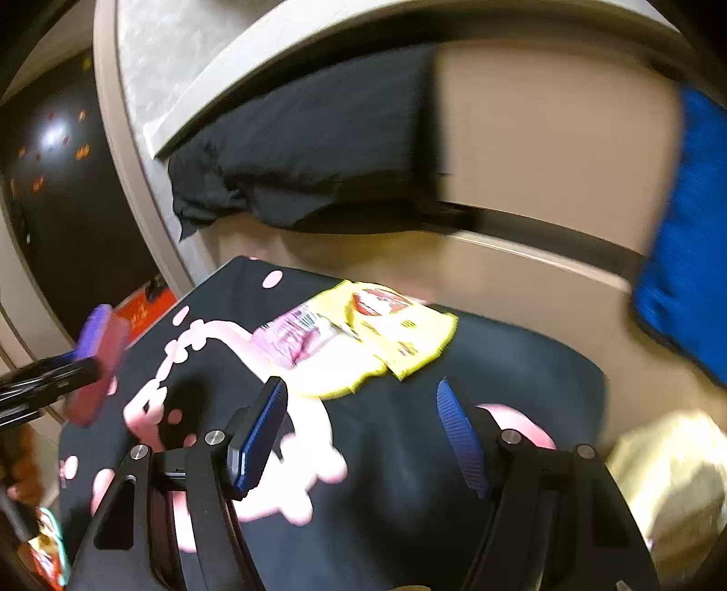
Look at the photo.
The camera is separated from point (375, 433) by 7.7 inches.
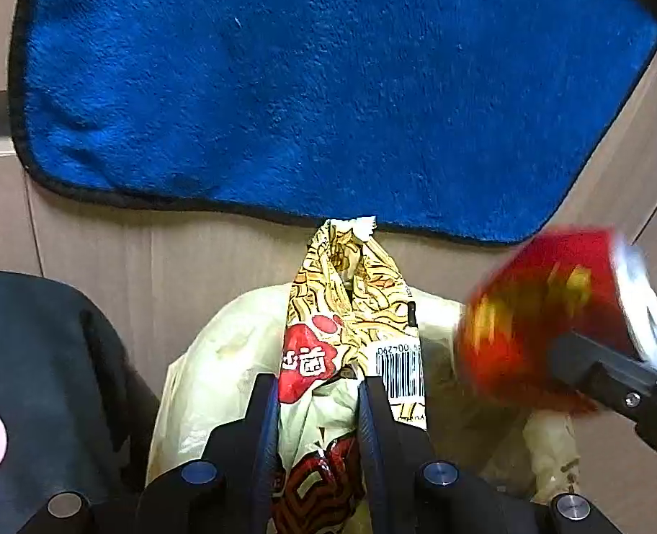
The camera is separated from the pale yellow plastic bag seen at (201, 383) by 7.6 inches.
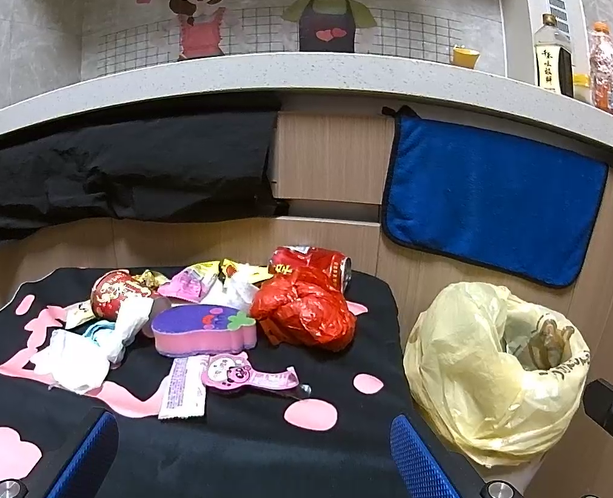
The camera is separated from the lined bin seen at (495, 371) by 13.2 inches.
